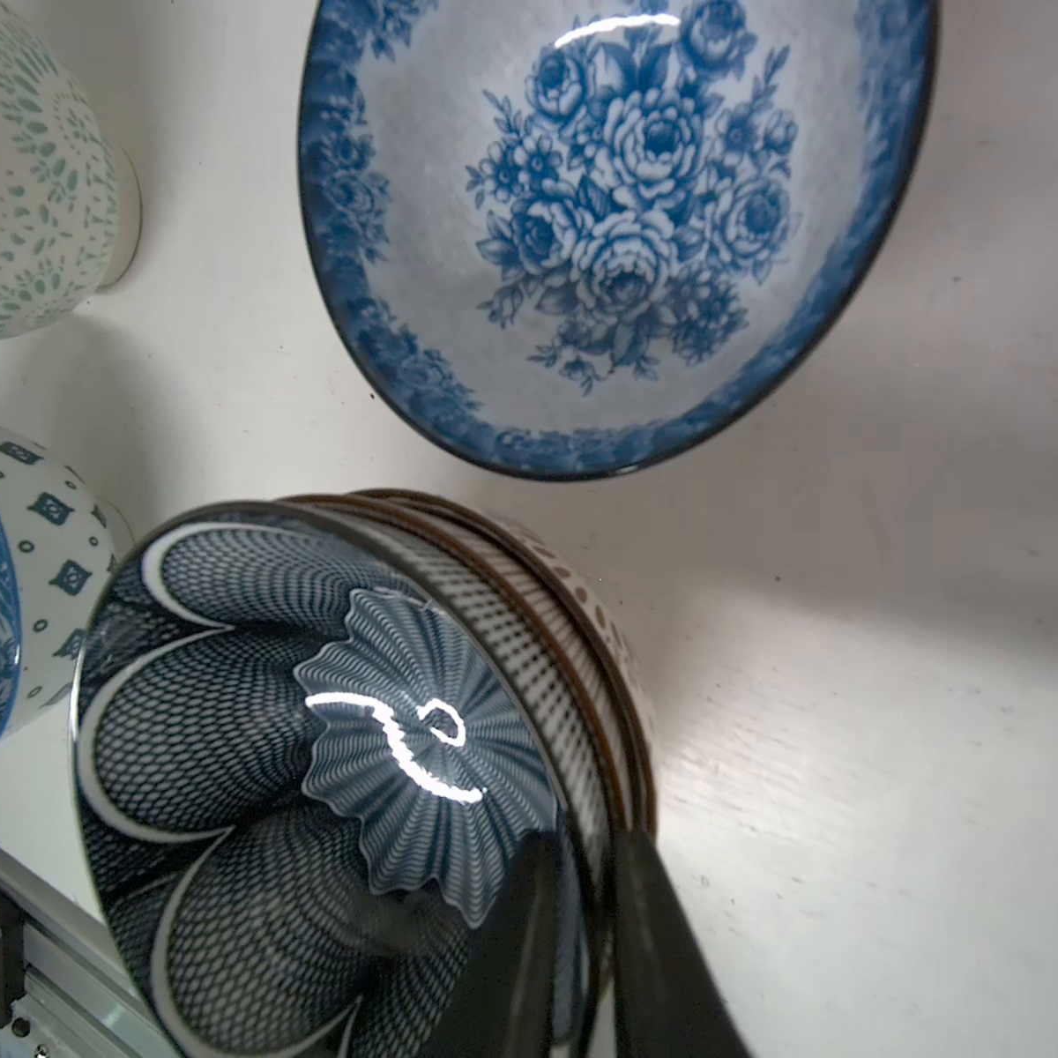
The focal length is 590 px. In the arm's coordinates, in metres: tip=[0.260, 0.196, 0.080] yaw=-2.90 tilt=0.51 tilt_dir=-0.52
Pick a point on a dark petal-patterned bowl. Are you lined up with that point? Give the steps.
Dark petal-patterned bowl: pixel (315, 759)
Going straight down, the gripper lands at: (674, 694)
Error right in the image ~ -0.080 m
Error up in the image ~ -0.011 m
Image right, in the arm's axes = (cos(yaw), sin(yaw)) = (cos(-2.90), sin(-2.90)) = (-0.971, -0.239)
Image up, in the arm's axes = (-sin(yaw), cos(yaw)) = (0.239, -0.971)
Move = error right * image right + error up * image up = -0.080 * (-0.971, -0.239) + (-0.011) * (0.239, -0.971) = (0.075, 0.030) m
New position = tip + move = (0.260, 0.196) + (0.075, 0.030) = (0.335, 0.226) m
Distance to move = sqrt(0.075**2 + 0.030**2) = 0.081 m
Lined up (within 0.02 m)? 0.081 >= 0.02, so no
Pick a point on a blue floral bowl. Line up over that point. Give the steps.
Blue floral bowl: pixel (626, 210)
Going straight down, the gripper lands at: (674, 694)
Error right in the image ~ -0.012 m
Error up in the image ~ 0.115 m
Image right, in the arm's axes = (cos(yaw), sin(yaw)) = (cos(-2.90), sin(-2.90)) = (-0.971, -0.239)
Image up, in the arm's axes = (-sin(yaw), cos(yaw)) = (0.239, -0.971)
Move = error right * image right + error up * image up = -0.012 * (-0.971, -0.239) + 0.115 * (0.239, -0.971) = (0.039, -0.109) m
New position = tip + move = (0.260, 0.196) + (0.039, -0.109) = (0.299, 0.087) m
Distance to move = sqrt(0.039**2 + (-0.109)**2) = 0.116 m
Lined up to begin with (within 0.02 m)? 0.116 >= 0.02, so no
